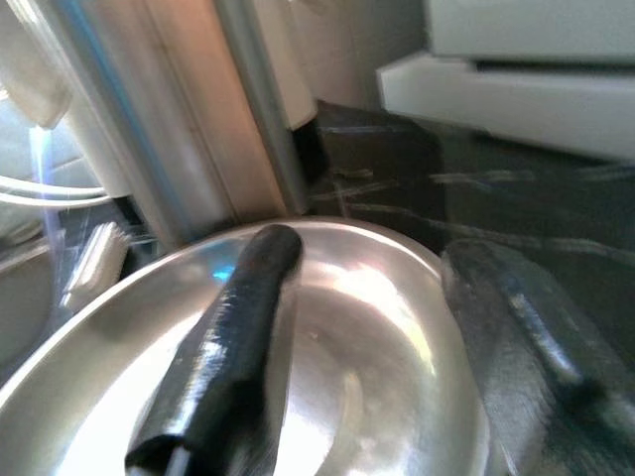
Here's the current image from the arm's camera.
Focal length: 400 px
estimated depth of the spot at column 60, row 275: 30.4 centimetres
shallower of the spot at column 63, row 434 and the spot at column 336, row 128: the spot at column 63, row 434
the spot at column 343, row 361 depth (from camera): 17.0 centimetres
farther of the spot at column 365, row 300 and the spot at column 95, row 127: the spot at column 95, row 127
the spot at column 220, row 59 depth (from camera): 21.2 centimetres
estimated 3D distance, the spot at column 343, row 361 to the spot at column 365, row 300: 3.1 centimetres
